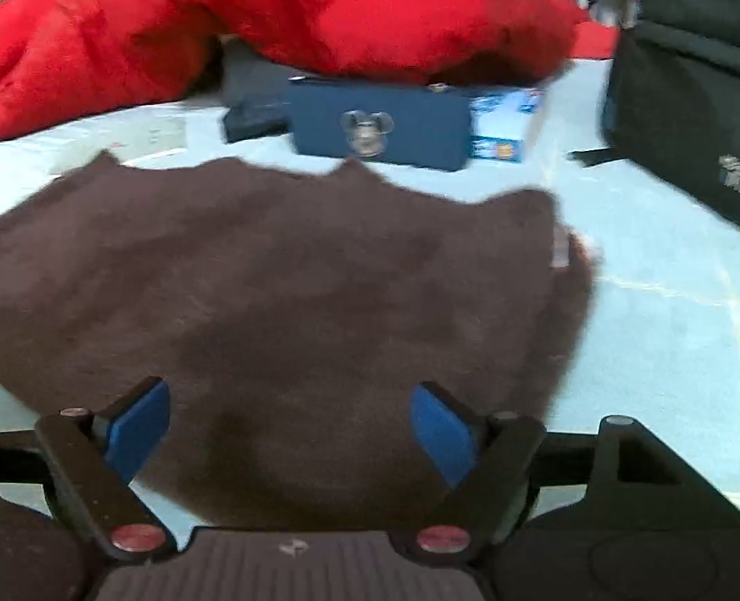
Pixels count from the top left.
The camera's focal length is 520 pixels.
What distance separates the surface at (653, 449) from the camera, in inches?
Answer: 3
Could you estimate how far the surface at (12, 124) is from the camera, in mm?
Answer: 681
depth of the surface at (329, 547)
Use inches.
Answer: 2
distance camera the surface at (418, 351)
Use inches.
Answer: 9
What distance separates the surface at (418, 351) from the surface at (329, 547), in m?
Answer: 0.17
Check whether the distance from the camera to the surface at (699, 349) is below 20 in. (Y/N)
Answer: Y.
